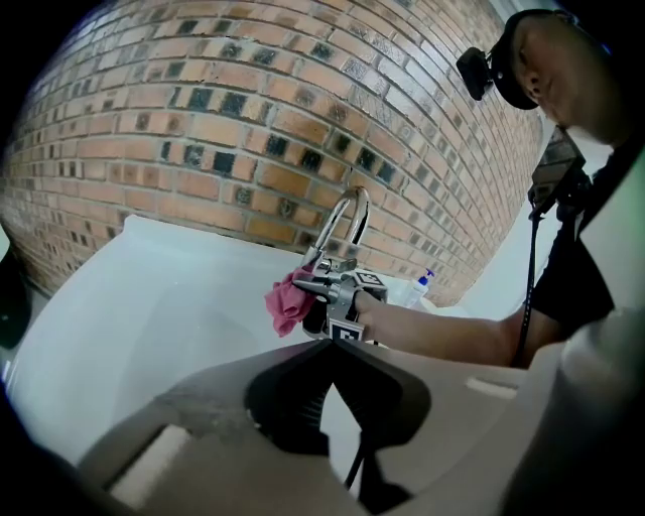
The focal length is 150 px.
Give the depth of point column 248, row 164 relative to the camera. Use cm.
about 27.0 centimeters

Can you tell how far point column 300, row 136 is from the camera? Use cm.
about 26.4 centimeters

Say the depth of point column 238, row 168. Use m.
about 0.269 meters

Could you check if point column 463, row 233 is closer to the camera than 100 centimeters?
yes

